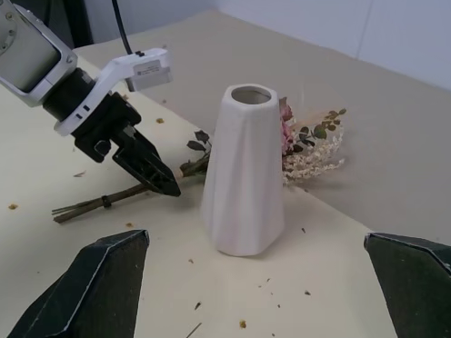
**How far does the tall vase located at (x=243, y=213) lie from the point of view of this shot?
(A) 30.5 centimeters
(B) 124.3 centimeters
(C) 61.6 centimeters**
(A)

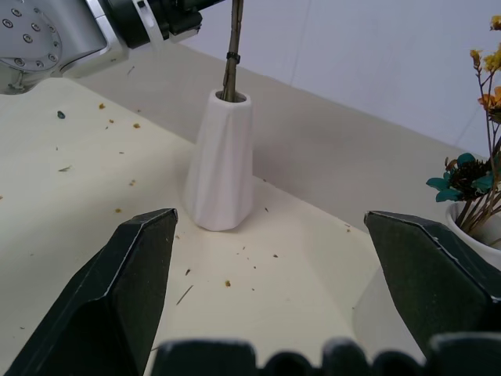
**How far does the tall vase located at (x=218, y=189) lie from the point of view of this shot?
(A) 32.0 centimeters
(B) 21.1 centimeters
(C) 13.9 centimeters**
(A)

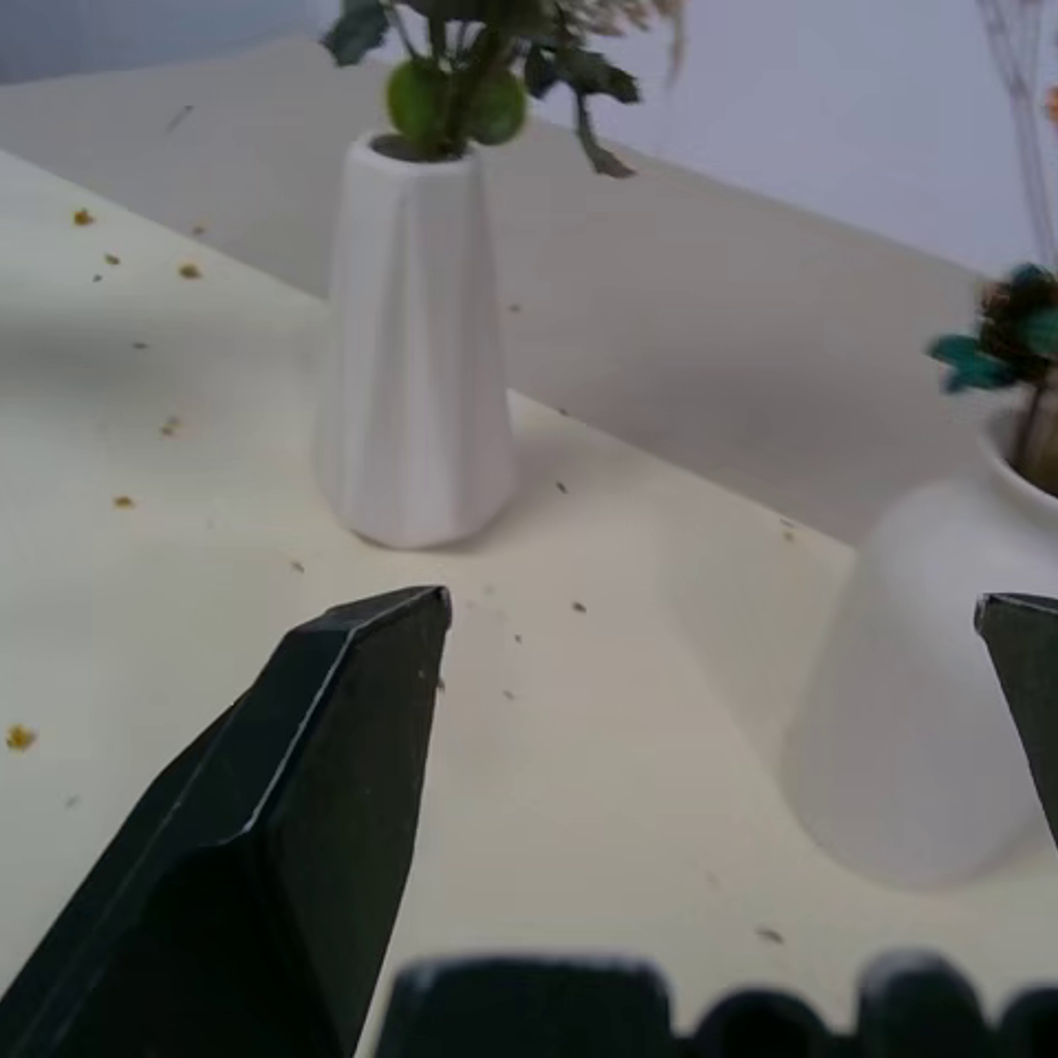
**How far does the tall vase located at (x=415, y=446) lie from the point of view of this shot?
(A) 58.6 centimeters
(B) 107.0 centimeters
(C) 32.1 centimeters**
(C)

